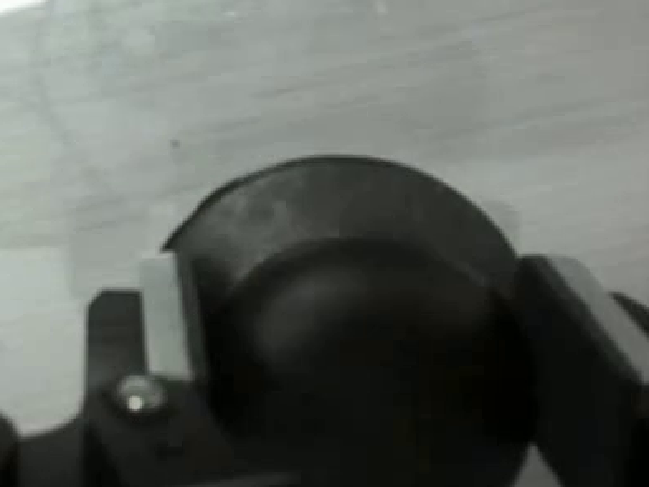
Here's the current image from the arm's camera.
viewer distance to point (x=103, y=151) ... 27.6 cm
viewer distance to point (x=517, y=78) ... 29.1 cm
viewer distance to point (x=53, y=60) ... 27.0 cm
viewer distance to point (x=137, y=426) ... 12.1 cm
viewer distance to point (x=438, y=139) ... 29.1 cm
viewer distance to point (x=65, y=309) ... 28.2 cm
